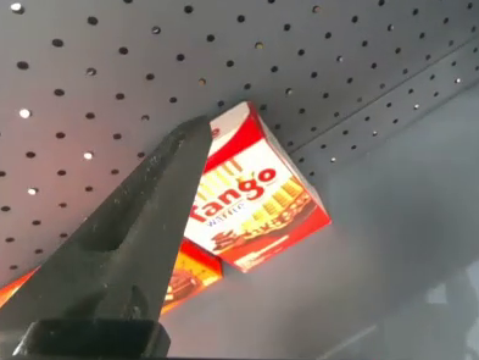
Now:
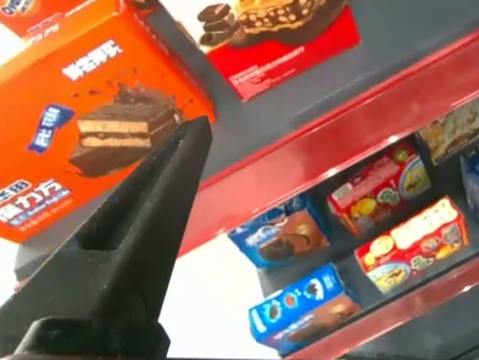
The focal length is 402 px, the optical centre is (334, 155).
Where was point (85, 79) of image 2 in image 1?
out of view
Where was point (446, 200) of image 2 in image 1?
out of view
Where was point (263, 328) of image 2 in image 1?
out of view
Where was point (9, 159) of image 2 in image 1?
out of view
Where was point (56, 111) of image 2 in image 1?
out of view
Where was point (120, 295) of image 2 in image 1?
on the gripper
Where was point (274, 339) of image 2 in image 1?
out of view
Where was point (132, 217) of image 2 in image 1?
on the gripper
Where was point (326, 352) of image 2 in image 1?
out of view
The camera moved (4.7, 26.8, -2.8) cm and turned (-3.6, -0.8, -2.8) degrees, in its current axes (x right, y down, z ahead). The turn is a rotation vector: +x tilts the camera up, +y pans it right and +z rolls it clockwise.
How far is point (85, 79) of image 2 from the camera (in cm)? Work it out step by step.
Same point in image 1: out of view, so can't triangulate
Depth ~ 22.8 cm
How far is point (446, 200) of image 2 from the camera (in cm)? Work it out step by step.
Same point in image 1: out of view, so can't triangulate
Depth ~ 57.3 cm
